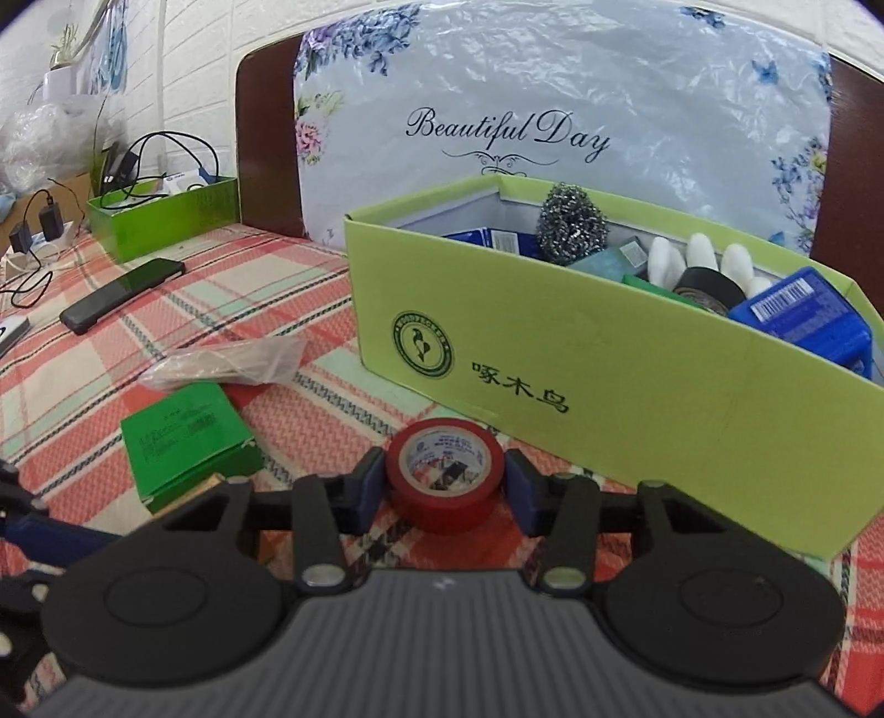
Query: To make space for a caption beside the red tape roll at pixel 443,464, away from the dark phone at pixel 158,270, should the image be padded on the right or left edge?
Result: right
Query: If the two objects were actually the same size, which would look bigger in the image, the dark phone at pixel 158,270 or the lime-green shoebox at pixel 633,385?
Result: the lime-green shoebox
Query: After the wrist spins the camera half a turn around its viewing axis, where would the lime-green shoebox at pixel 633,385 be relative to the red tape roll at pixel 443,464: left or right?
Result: left
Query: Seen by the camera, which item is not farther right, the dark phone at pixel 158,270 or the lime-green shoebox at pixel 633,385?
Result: the dark phone
